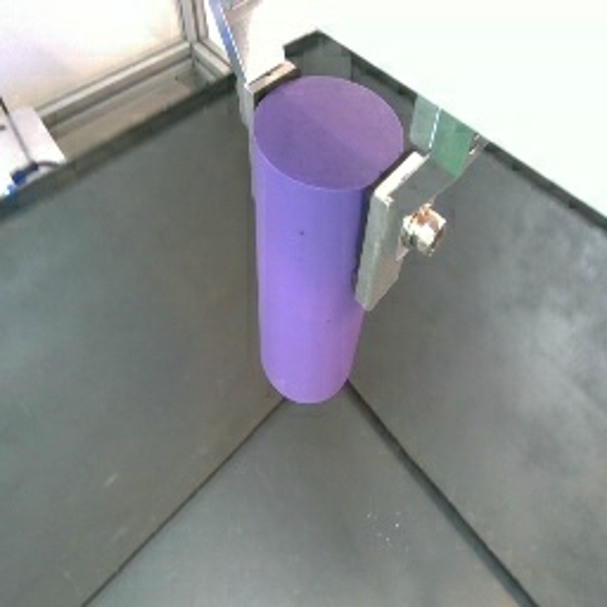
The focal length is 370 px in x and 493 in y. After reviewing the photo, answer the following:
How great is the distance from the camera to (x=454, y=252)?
323 millimetres

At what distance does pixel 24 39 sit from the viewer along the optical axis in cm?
63.4

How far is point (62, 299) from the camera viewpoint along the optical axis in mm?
264

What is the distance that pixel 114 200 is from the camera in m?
0.28

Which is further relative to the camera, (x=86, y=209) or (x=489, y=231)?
(x=489, y=231)

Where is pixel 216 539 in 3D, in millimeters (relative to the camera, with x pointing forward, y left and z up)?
(311, 67, -147)

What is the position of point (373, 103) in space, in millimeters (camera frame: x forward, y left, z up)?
(138, -29, 57)

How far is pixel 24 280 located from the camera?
252mm

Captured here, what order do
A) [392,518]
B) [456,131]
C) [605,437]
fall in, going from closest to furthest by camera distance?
1. [456,131]
2. [605,437]
3. [392,518]

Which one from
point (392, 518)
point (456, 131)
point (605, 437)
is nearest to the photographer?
point (456, 131)

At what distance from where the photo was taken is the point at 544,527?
0.920 ft

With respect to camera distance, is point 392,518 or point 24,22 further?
point 24,22

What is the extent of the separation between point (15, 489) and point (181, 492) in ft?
0.38

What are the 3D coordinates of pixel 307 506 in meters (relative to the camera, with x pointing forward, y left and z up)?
(0.324, -0.009, -0.131)

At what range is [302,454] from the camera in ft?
1.13

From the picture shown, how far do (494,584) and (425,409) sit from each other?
115 millimetres

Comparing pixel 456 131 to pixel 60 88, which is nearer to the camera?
pixel 456 131

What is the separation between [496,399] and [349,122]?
24.7cm

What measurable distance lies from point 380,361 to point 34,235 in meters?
0.29

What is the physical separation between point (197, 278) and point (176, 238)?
30 millimetres

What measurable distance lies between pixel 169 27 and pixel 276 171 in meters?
0.79

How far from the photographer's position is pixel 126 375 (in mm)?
288

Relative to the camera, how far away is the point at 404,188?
0.353 ft
